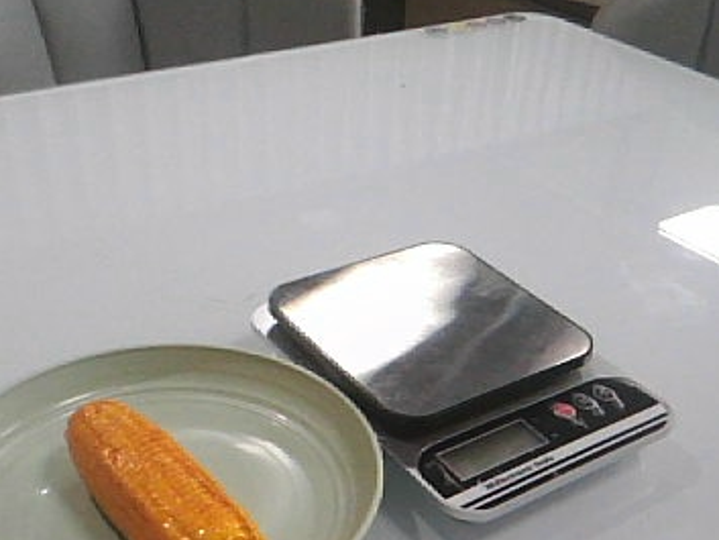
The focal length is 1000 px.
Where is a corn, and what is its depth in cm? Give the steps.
Pixel: (196, 538)
Edges: (126, 538), (201, 466)
Size in the image = sqrt((201 - 126)**2 + (538 - 466)**2) = 104 px
Physical size ~ 4.2 cm
Distance = focal length * physical size / size in the image = 1000 * 4.2 / 104 = 40.4 cm
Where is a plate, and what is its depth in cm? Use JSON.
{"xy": [15, 532], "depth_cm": 43.3}
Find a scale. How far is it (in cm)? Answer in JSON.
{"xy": [485, 392], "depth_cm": 48.9}
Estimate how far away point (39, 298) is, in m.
0.61
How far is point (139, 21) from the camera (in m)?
1.20
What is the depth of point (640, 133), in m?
0.88
